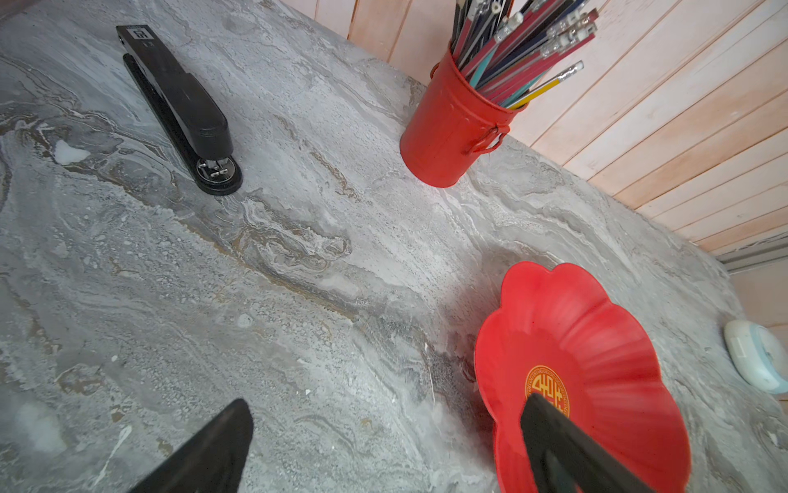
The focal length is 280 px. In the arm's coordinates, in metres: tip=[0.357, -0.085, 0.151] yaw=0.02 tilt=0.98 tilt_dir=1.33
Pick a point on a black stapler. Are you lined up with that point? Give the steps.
Black stapler: pixel (190, 115)
Where the gripper would land if lowered straight down: (316, 407)
Offset right in the image ≈ -0.118 m
Offset up in the image ≈ 0.175 m
Image right, in the arm's axes = (cos(yaw), sin(yaw)) = (cos(0.02), sin(0.02)) = (1.000, 0.020)
Image up, in the arm's axes = (-sin(yaw), cos(yaw)) = (-0.020, 1.000)
Move = offset right * image right + offset up * image up = -0.118 * (1.000, 0.020) + 0.175 * (-0.020, 1.000) = (-0.121, 0.173) m
Target = tip + move = (0.357, -0.085) + (-0.121, 0.173) = (0.236, 0.088) m
Distance to move = sqrt((-0.121)^2 + 0.173^2) = 0.211 m
Lined up (within 0.02 m)? 0.211 >= 0.02, so no
